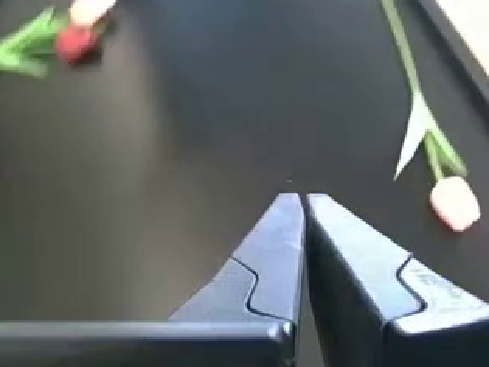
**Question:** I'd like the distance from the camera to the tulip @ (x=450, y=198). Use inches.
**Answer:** 18.4 inches

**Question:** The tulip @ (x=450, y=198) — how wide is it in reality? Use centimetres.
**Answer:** 4.7 centimetres

